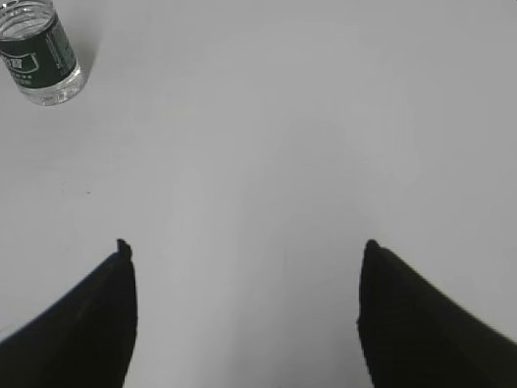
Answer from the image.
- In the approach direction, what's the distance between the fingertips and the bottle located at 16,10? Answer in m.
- approx. 0.309 meters
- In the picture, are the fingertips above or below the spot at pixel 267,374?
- above
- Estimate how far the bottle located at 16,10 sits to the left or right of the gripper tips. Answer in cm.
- 17.7 centimeters left
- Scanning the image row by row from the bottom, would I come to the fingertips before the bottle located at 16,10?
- yes
